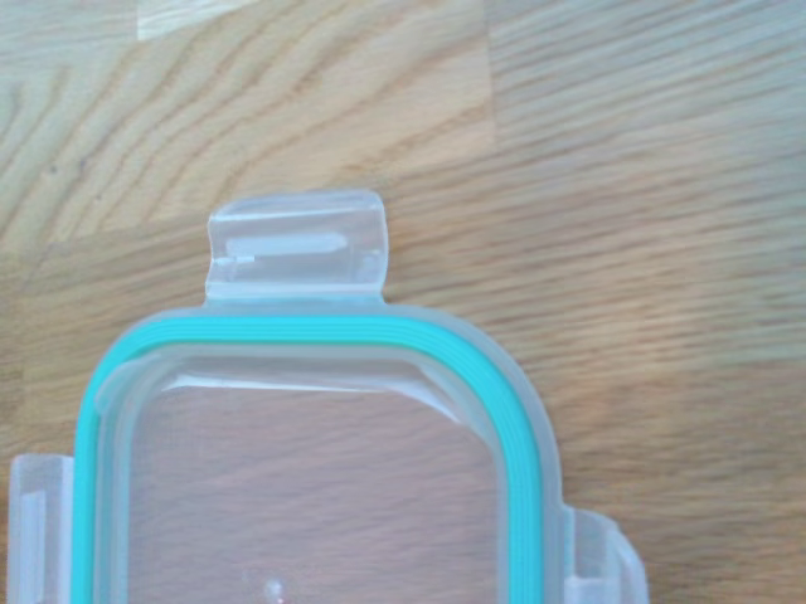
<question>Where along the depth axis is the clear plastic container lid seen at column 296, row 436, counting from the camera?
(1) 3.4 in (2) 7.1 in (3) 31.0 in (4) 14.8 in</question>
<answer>(2) 7.1 in</answer>
